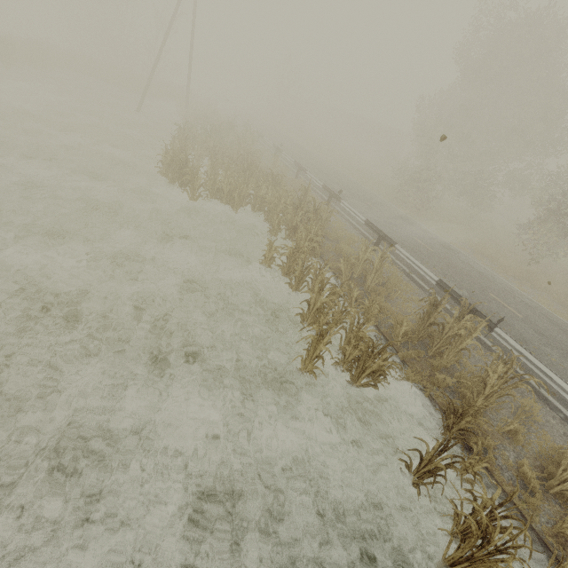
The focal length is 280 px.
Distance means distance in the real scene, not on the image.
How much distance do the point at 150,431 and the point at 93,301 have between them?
3.62 metres

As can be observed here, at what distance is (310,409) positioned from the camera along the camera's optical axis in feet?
20.1

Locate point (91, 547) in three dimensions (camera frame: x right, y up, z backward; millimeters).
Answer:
(-2409, -3299, -3561)

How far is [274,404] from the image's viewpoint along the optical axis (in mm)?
5977

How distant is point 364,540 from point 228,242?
9251 millimetres

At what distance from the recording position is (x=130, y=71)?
109 feet

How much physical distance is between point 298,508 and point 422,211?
78.3 feet

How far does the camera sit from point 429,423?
658 centimetres

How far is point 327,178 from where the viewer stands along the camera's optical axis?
22547mm

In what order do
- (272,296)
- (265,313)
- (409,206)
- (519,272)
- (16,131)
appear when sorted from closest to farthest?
(265,313), (272,296), (16,131), (519,272), (409,206)

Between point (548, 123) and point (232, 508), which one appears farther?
point (548, 123)

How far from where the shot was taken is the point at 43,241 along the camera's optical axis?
7.87 meters

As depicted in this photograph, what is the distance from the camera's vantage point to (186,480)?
4430 mm

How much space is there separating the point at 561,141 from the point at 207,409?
30.0 meters

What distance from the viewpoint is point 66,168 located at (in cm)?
1184

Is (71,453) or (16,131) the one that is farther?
(16,131)

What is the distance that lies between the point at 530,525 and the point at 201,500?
19.2 feet

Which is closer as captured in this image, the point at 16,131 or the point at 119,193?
the point at 119,193

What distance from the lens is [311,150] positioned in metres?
34.8

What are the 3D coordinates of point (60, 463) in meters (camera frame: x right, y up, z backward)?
(-3.25, -2.62, -4.14)

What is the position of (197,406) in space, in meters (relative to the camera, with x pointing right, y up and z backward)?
(-1.66, -2.35, -5.43)

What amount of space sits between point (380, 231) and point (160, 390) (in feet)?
37.0

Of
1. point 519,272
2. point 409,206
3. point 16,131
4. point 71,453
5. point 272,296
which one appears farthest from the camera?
point 409,206
